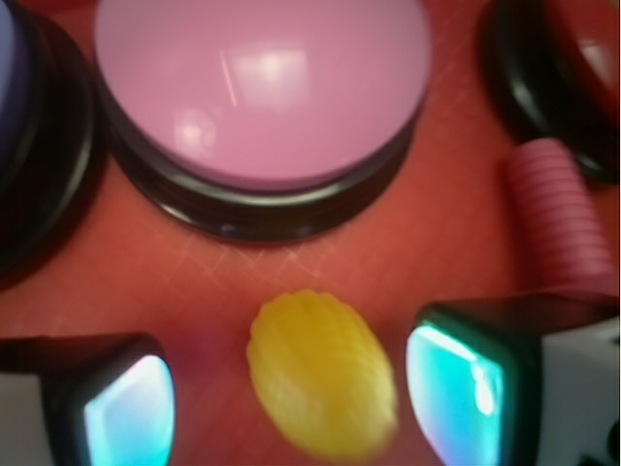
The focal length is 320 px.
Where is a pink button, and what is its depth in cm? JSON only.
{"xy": [266, 94], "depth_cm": 6.0}
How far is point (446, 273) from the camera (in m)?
0.097
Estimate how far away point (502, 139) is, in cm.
10.6
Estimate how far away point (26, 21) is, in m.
0.063
